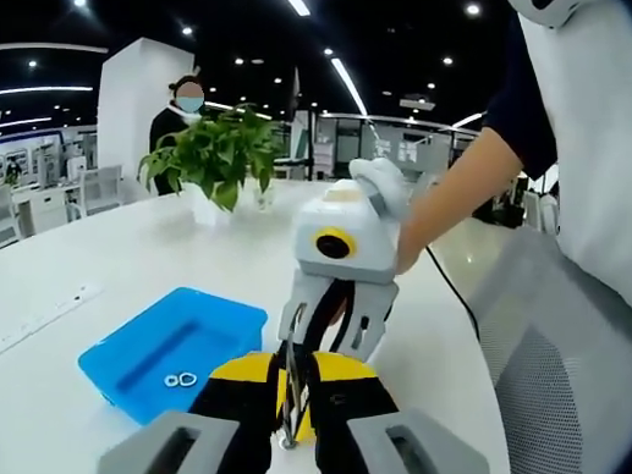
- Distance of the surface at (196, 313) from camera < 69cm?
- yes
- Along the optical axis, what's the offset from the surface at (141, 203) to the surface at (133, 114)?
- 126.7cm
- Depth-wise, how much farther is the surface at (400, 130) than the surface at (393, 277)?
- 515.7cm
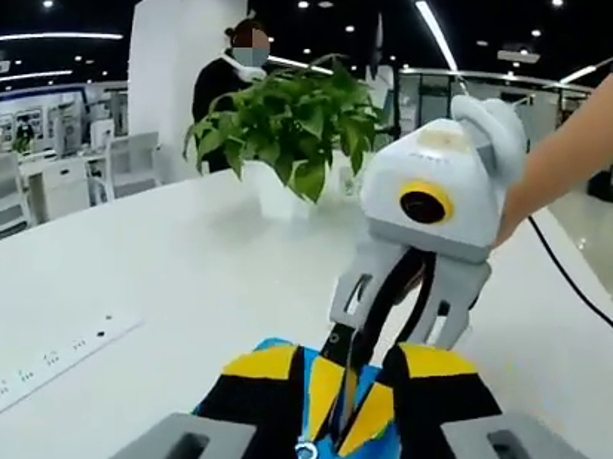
- Distance of the surface at (536, 242) from camera < 100cm?
- yes
- Along the optical axis, what's the offset from the surface at (438, 425) to the surface at (297, 372)?
- 3.4cm
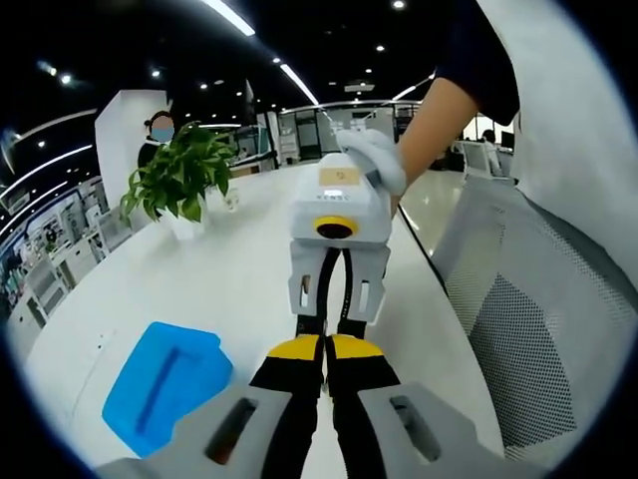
- Distance of the surface at (289, 316) from camera < 20cm?
- no
- Along the optical axis, what's the offset from the surface at (475, 216) to the surface at (248, 86)?
- 110.6cm
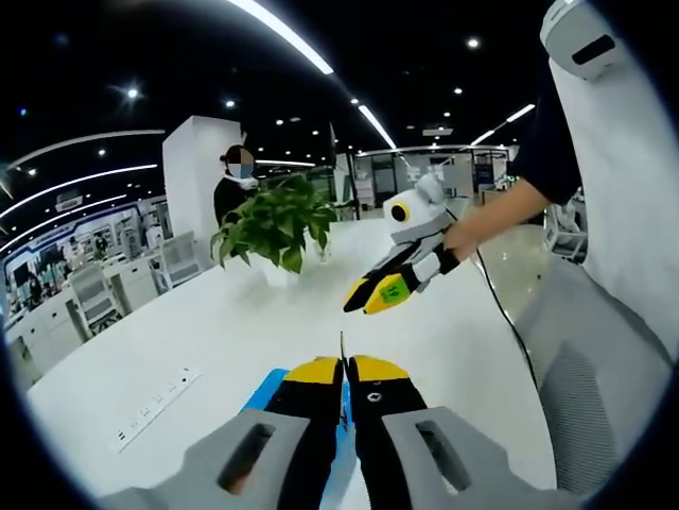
- Distance of the surface at (168, 353) from camera < 70cm?
- yes
- Along the optical axis, what's the offset from the surface at (222, 139) to the surface at (510, 112)?
- 44.5cm
